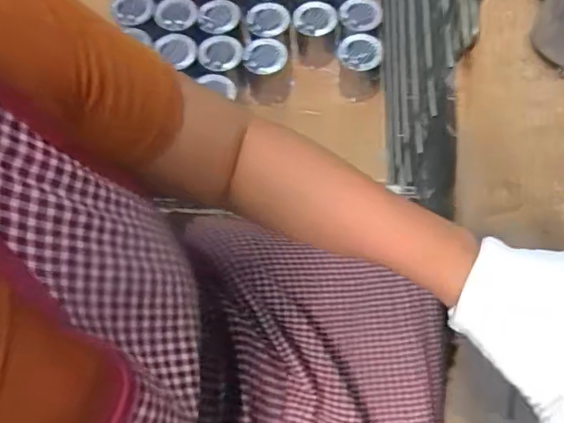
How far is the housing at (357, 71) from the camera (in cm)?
110.0
